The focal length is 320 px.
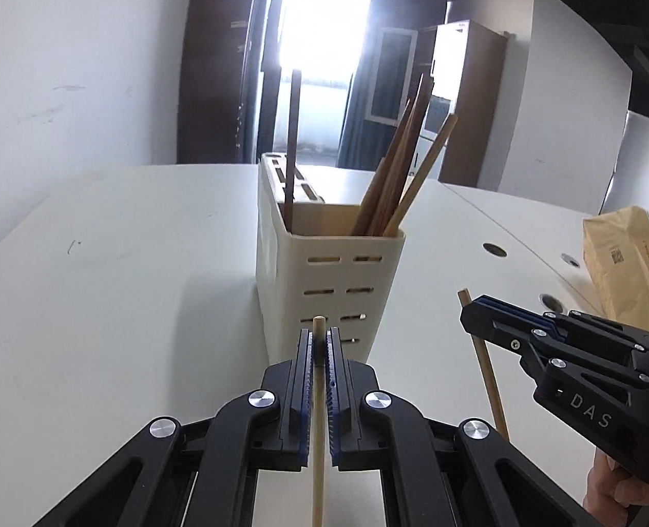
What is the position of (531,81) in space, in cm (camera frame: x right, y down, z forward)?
(153.8, -134.5, 166.7)

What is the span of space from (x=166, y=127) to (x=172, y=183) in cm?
135.5

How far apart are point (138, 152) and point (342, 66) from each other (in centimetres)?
241.1

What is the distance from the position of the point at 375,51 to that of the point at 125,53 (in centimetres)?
246.3

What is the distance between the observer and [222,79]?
1.806m

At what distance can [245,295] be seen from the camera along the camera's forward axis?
0.380 m

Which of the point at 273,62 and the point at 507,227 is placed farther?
the point at 273,62

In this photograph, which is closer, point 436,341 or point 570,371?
point 570,371

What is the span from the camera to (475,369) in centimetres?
32.0

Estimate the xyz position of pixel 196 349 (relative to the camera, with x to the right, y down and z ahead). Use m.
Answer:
(-0.131, 0.088, 0.297)

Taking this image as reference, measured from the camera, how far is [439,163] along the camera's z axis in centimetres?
225.2

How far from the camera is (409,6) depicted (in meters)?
2.309

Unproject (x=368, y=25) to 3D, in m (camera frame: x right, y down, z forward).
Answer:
(0.440, -2.323, 2.421)

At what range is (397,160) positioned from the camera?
192 millimetres

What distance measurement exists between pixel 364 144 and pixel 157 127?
2148mm

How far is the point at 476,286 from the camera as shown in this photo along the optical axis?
476mm

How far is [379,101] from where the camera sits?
2.825 m

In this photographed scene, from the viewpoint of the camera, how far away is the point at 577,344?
12.2 cm

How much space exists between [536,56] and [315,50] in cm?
213.0

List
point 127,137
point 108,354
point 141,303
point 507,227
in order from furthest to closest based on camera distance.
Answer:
point 127,137 → point 507,227 → point 141,303 → point 108,354

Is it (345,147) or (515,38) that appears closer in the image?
(515,38)

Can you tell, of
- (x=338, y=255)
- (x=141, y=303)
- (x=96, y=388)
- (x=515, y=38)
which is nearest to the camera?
(x=338, y=255)

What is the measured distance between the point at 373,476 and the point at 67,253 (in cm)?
53.0
